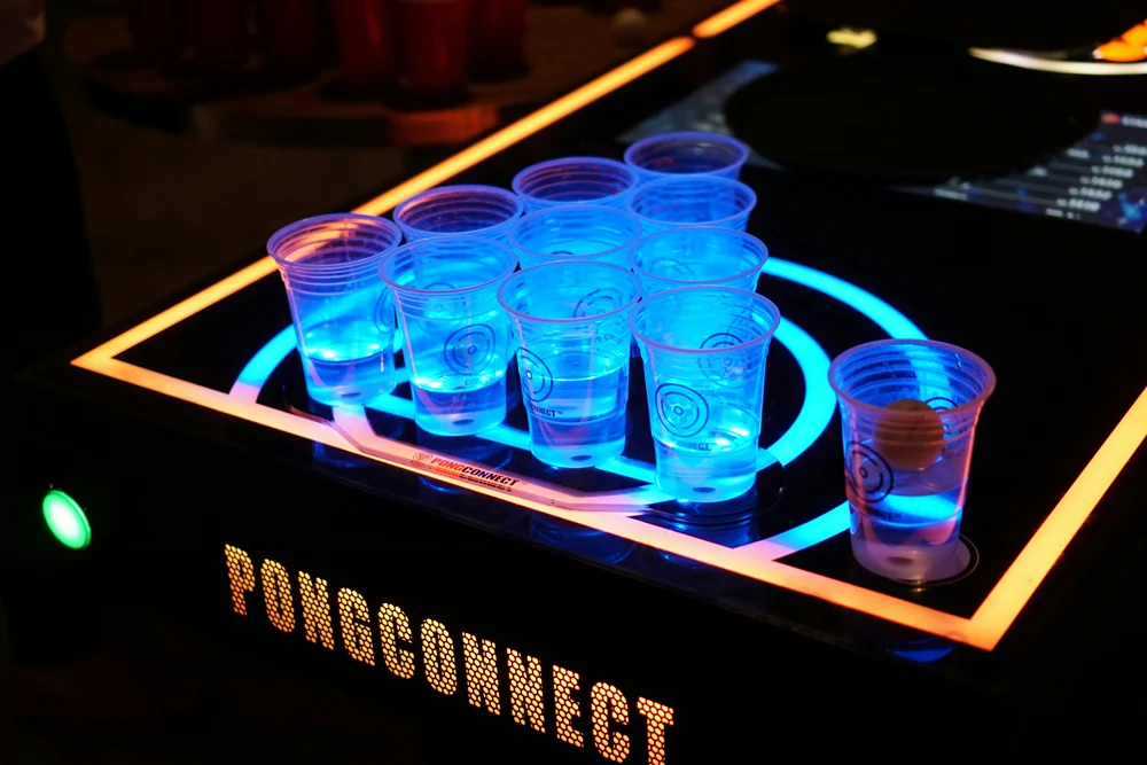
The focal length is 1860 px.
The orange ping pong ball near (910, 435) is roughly 3.9 centimetres across.
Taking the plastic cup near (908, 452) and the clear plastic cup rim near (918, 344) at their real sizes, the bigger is the plastic cup.
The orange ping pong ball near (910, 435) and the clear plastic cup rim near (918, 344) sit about 9.0 centimetres from each other.
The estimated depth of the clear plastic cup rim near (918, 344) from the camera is 110.2 centimetres.
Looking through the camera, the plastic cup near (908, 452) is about 103.3 centimetres away.
